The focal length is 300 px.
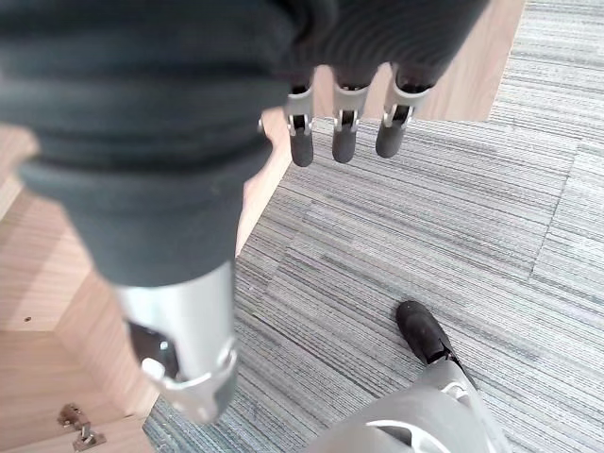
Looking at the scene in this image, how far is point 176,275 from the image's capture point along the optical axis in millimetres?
77

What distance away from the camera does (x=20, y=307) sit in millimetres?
601

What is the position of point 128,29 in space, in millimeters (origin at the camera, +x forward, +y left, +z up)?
(43, 23, 30)

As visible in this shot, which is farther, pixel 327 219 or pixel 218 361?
pixel 327 219

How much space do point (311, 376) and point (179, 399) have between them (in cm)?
51.6

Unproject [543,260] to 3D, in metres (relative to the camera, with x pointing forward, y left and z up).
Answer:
(0.504, -0.431, -0.034)

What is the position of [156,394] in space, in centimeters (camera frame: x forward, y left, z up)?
(64.1, 28.2, -33.0)

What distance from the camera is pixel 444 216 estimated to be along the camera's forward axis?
1.891 feet

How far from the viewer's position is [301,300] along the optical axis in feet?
2.035

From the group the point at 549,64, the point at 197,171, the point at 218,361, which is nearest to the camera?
the point at 197,171

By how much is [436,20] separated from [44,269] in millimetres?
755

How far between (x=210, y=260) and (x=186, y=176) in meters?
0.027

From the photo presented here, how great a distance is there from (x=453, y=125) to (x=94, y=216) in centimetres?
72.5

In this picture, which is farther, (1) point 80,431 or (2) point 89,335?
(2) point 89,335

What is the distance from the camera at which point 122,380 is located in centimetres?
60.5

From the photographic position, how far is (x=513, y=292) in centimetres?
50.5

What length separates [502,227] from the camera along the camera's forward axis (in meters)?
0.538

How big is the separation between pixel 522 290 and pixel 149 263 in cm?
61.0

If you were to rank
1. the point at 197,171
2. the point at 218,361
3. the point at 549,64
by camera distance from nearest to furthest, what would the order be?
1. the point at 197,171
2. the point at 218,361
3. the point at 549,64

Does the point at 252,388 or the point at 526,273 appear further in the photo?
the point at 252,388

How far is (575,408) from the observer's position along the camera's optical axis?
0.437 metres

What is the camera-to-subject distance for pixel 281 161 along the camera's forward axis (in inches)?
28.43

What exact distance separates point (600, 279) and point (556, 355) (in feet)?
0.463
